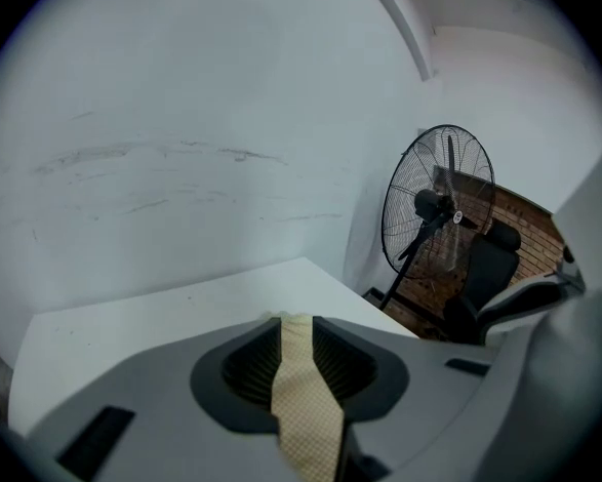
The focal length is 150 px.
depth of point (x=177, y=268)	28.0 centimetres
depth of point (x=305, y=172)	40.6 centimetres
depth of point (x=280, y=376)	16.7 centimetres
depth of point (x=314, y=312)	31.1 centimetres
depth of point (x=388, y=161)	70.5 centimetres
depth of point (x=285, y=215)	42.5 centimetres
